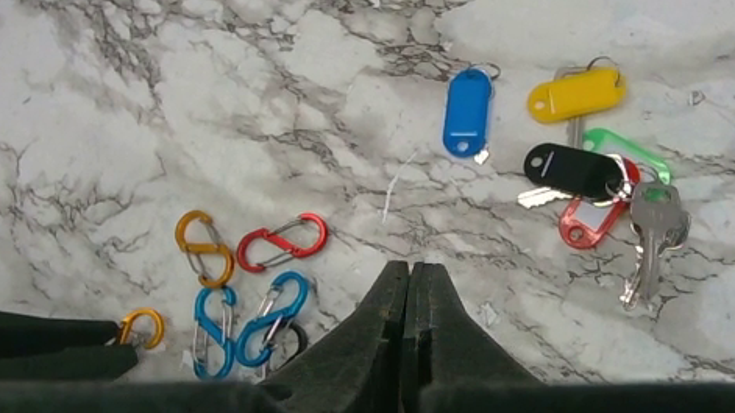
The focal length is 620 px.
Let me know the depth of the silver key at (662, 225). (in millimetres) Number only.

276

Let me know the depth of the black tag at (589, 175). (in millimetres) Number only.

287

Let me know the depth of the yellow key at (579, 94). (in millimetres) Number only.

304

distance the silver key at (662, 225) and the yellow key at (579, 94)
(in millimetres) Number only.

76

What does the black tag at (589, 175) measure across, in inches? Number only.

0.8

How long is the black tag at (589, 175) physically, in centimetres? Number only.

4.9

